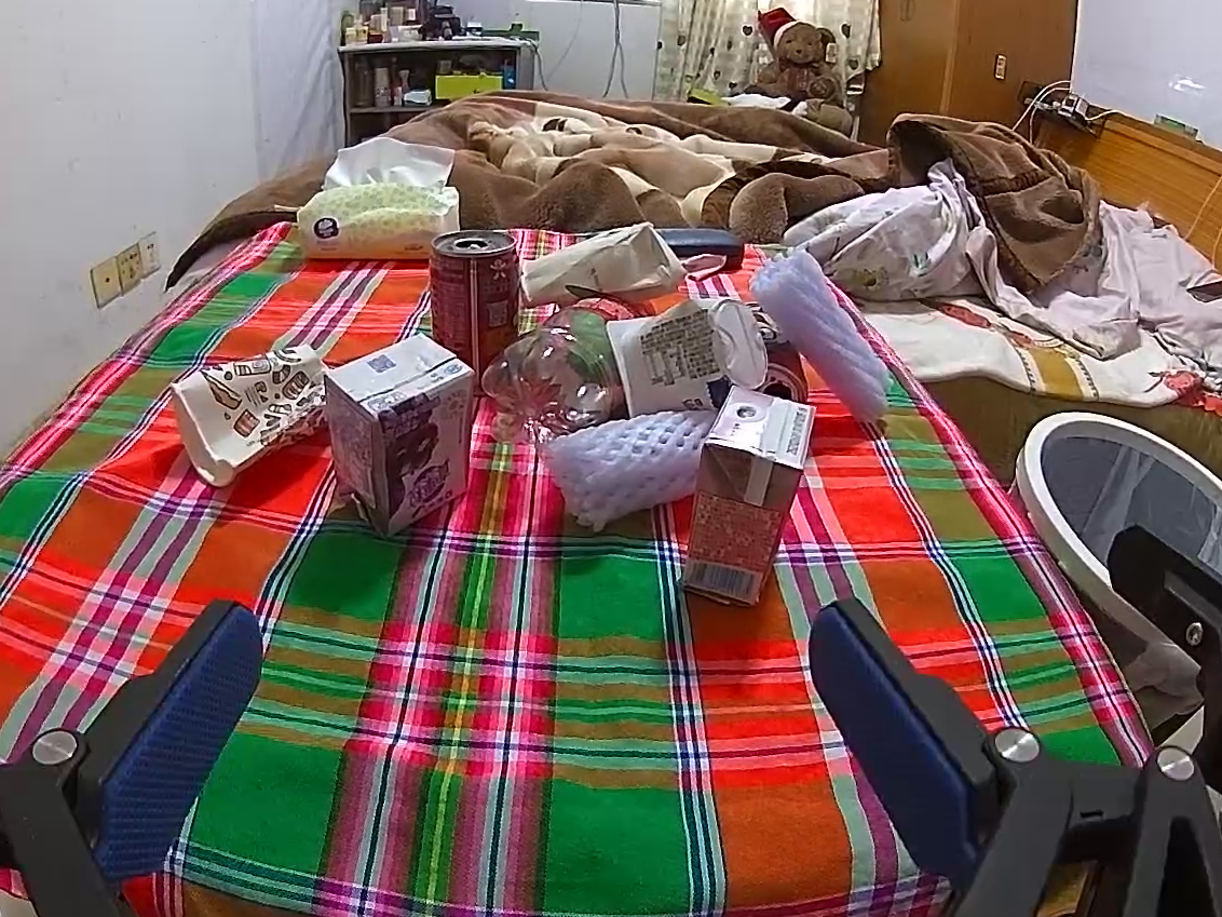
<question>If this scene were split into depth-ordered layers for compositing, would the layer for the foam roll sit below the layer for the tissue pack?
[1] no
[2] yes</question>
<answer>1</answer>
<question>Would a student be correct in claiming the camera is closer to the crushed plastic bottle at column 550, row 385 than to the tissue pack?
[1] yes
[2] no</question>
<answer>1</answer>
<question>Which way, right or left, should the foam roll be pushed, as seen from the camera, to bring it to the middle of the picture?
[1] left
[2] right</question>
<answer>1</answer>
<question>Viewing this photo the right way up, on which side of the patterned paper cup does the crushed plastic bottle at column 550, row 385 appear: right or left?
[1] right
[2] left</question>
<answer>1</answer>
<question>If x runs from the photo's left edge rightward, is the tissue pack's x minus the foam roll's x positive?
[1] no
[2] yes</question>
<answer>1</answer>
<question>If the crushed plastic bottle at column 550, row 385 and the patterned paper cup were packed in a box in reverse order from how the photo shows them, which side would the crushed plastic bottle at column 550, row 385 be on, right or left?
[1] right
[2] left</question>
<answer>2</answer>
